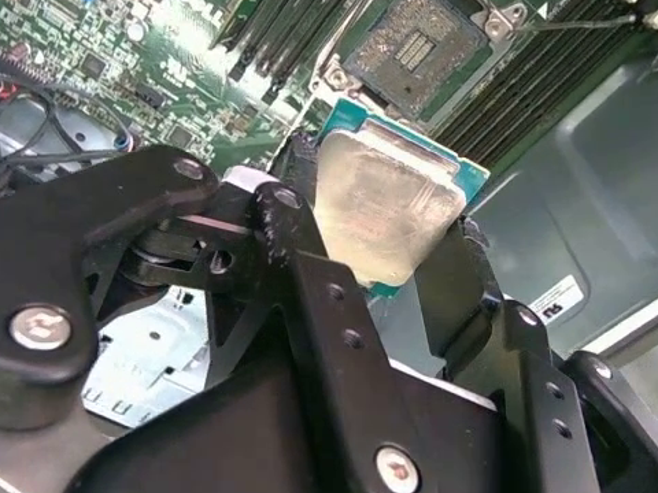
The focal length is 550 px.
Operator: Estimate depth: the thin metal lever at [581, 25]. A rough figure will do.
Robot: 26 centimeters
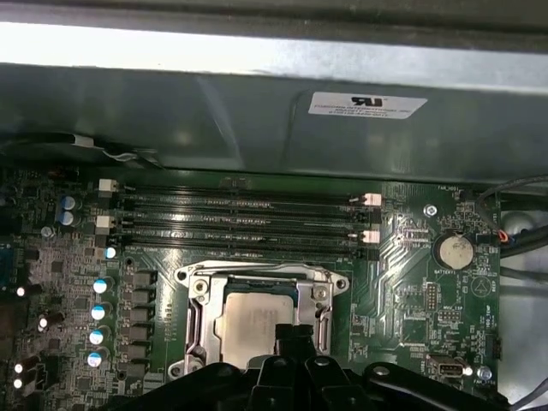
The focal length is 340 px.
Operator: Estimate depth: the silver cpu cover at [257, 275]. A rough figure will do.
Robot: 20 centimeters
